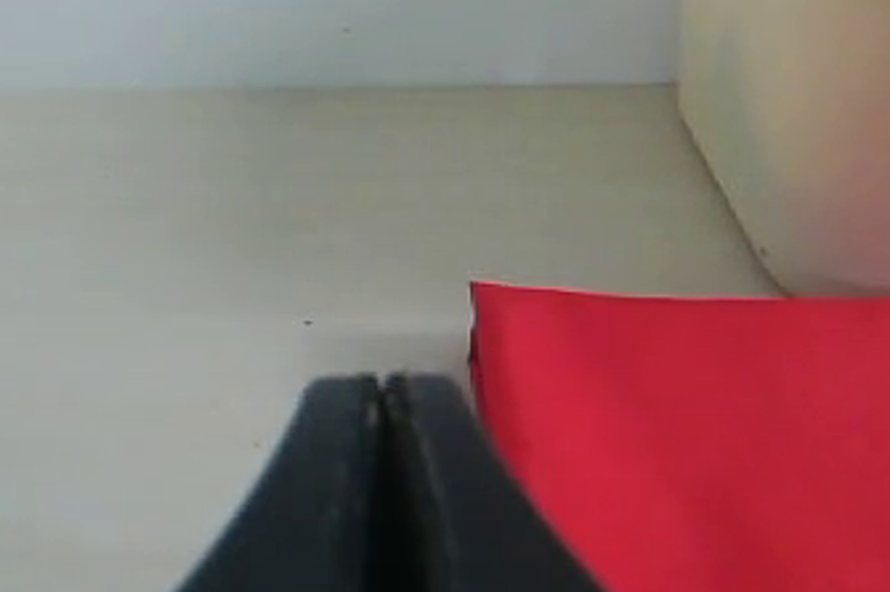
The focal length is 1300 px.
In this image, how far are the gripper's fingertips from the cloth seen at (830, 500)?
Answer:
roughly 322 mm
